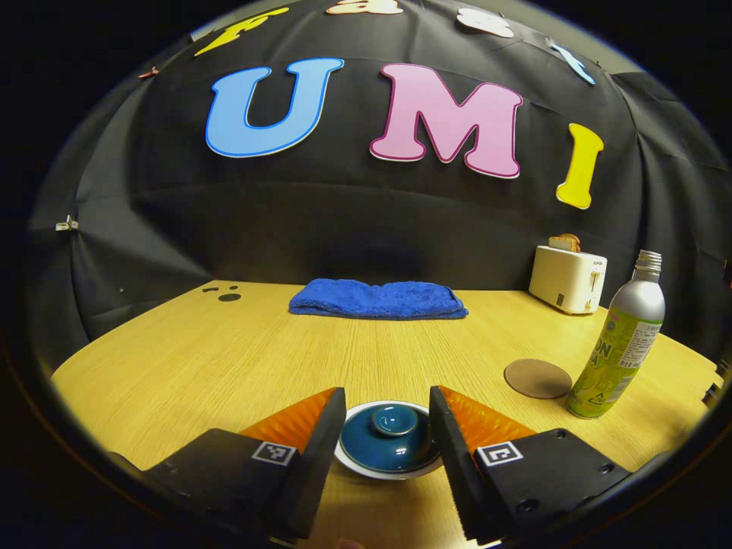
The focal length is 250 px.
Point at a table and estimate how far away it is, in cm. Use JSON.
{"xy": [222, 357], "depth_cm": 24.8}
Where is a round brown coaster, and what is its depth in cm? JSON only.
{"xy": [537, 378], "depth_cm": 23.7}
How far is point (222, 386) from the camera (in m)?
0.193
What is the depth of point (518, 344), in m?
0.345
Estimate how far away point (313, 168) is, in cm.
48.3
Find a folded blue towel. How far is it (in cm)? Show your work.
Location: (378, 299)
Edges: (293, 297), (462, 303)
Size in pixels = √((462 - 293)² + (303 - 297)²) = 169 px
True size ≈ 33.5 cm
Distance = focal length × true size / size in pixels = 250 × 33.5 / 169 = 49.6 cm
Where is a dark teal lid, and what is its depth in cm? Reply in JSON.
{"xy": [389, 439], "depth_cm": 10.5}
